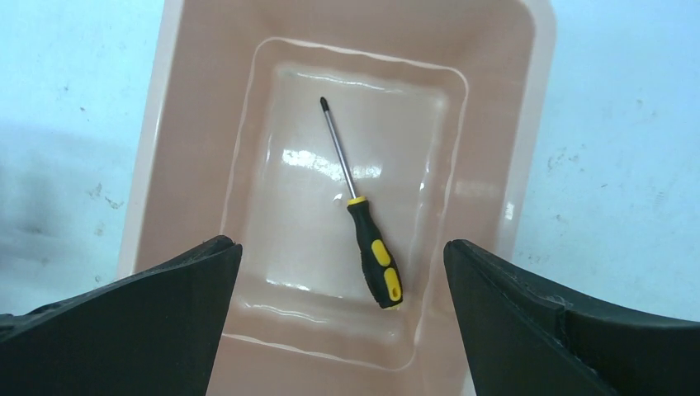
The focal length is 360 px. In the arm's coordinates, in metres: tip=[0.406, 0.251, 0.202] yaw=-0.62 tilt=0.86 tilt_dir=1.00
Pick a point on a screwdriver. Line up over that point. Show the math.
Screwdriver: pixel (380, 270)
Going straight down, the gripper lands at: (354, 216)
Error right in the image ~ 0.023 m
Error up in the image ~ -0.045 m
Image right, in the arm's axes = (cos(yaw), sin(yaw)) = (cos(-0.62), sin(-0.62)) = (0.814, -0.581)
Image up, in the arm's axes = (-sin(yaw), cos(yaw)) = (0.581, 0.814)
Move = error right * image right + error up * image up = 0.023 * (0.814, -0.581) + (-0.045) * (0.581, 0.814) = (-0.007, -0.050) m
Target = tip + move = (0.406, 0.251) + (-0.007, -0.050) = (0.399, 0.201) m
Distance to move = sqrt((-0.007)**2 + (-0.050)**2) = 0.050 m
Lined up already (within 0.02 m)? 0.050 >= 0.02, so no
